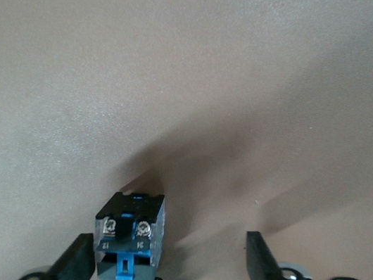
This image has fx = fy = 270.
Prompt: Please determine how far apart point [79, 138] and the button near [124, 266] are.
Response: 2.8 in

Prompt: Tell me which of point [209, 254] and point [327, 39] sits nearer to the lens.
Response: point [327, 39]

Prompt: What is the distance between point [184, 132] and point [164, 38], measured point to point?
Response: 1.9 in

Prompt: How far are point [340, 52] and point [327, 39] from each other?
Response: 0.4 in

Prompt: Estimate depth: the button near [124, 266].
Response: 5.1 in

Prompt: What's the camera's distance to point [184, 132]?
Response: 5.8 in

